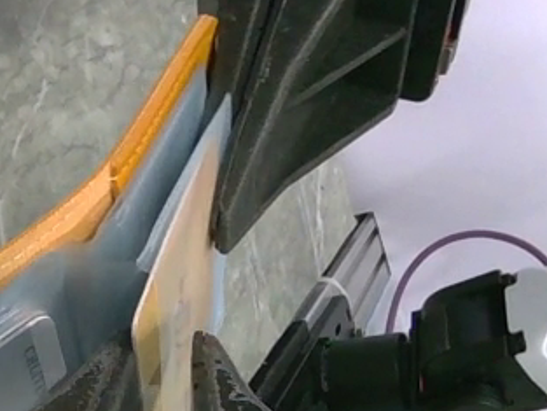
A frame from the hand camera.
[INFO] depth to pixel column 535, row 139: 73 centimetres.
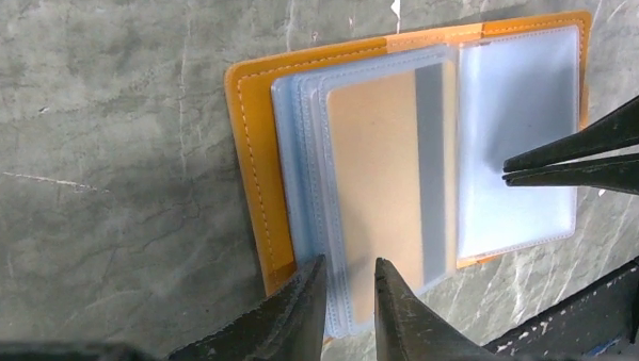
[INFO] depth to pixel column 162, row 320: 14 centimetres.
